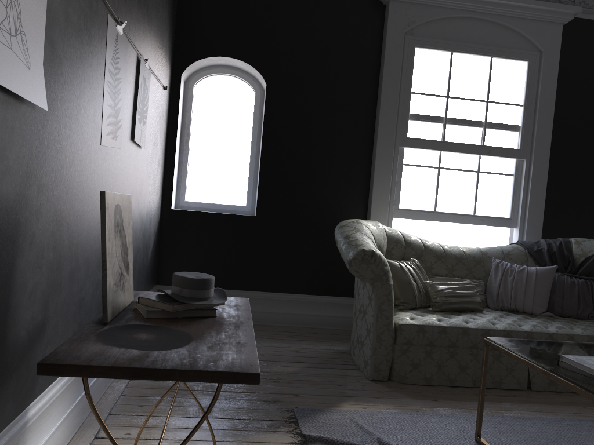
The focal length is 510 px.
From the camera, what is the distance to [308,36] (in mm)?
5121

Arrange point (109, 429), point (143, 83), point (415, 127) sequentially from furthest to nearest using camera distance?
point (415, 127) > point (143, 83) > point (109, 429)

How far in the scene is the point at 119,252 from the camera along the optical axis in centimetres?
188

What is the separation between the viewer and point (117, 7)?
2761mm

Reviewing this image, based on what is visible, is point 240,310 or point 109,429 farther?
point 109,429

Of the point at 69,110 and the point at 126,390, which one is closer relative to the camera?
the point at 69,110

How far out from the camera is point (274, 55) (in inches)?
200

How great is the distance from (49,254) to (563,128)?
5.29 m

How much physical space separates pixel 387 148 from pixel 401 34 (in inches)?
44.4

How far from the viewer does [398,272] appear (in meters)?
4.20

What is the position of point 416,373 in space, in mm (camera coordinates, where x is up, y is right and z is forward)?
(-998, 845, 3646)

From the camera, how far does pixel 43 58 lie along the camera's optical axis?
1806 millimetres

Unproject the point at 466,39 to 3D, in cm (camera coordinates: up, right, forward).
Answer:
(197, 172, 522)

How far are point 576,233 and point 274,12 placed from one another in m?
3.95

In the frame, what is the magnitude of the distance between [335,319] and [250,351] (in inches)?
149

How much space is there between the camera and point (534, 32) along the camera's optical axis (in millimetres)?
5251

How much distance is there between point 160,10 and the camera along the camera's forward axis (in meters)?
4.10

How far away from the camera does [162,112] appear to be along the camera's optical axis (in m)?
4.57

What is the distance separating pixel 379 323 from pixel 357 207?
1866mm

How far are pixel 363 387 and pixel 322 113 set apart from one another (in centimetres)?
283

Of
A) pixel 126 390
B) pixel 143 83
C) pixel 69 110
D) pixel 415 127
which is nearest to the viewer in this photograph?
pixel 69 110

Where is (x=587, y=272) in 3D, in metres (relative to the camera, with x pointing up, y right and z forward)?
(-0.35, 2.56, 4.53)

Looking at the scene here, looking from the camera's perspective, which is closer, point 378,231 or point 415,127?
point 378,231
